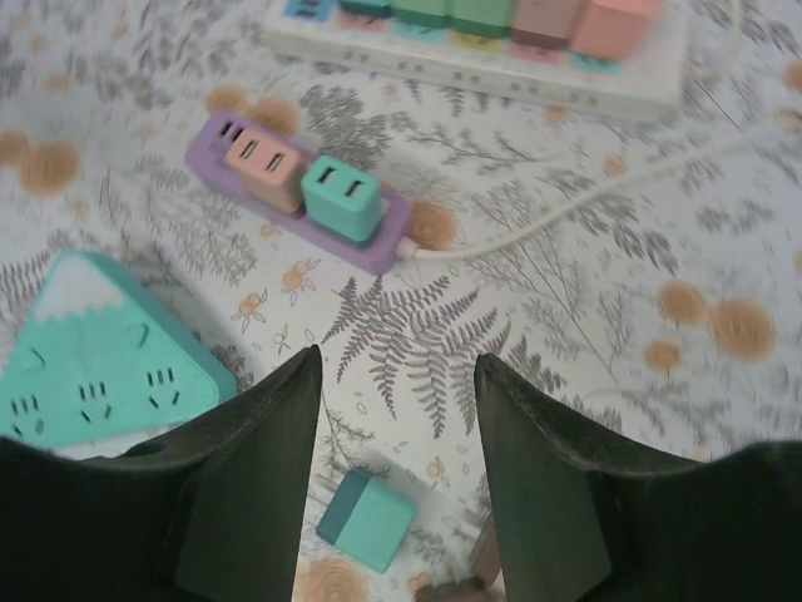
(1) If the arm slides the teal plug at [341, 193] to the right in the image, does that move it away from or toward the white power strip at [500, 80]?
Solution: Toward
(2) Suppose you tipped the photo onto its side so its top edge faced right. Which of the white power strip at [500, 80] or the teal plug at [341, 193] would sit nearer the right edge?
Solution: The white power strip
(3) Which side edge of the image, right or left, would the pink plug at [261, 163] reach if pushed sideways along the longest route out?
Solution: Right
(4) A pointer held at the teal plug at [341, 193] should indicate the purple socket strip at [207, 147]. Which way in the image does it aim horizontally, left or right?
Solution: Left
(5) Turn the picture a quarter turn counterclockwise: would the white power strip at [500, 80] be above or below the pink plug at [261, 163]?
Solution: Above
